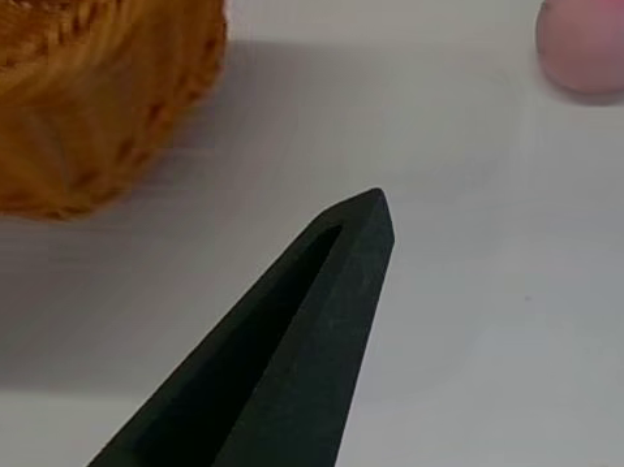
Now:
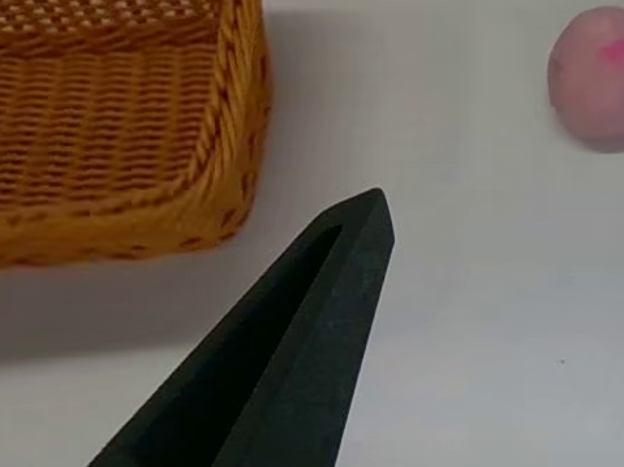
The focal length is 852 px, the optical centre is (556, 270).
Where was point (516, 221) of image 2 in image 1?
[492, 163]
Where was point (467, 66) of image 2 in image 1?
[449, 27]
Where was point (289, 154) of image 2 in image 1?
[249, 92]
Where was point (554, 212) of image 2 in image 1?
[535, 156]
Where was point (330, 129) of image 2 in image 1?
[296, 73]
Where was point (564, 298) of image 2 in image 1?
[542, 237]
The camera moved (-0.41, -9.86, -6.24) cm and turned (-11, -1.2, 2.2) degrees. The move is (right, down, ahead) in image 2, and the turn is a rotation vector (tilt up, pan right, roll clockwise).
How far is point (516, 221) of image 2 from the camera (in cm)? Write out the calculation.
Match in image 1: (492, 163)
Lens distortion: small
Without the rotation = (492, 163) rotated by (11, 1.2, -2.2) degrees = (500, -7)
Shift in y = -7 - 221 = -228 px
Pixels from centre = -7 - 270 = -277 px
Depth = (focal length · move down - pixels from centre · move ahead) / shift = (852 · (-9.86) - (-277) · (-6.24)) / (-228) = (-8400.72 - 1728.48) / (-228) = -10129.2 / (-228) = 44.4 cm
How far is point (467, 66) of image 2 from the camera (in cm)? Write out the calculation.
Match in image 1: (449, 27)
Lens distortion: small
Without the rotation = (449, 27) rotated by (11, 1.2, -2.2) degrees = (446, -157)
Shift in y = -157 - 66 = -223 px
Pixels from centre = -157 - 270 = -427 px
Depth = (focal length · move down - pixels from centre · move ahead) / shift = (852 · (-9.86) - (-427) · (-6.24)) / (-223) = (-8400.72 - 2664.48) / (-223) = -11065.2 / (-223) = 49.6 cm
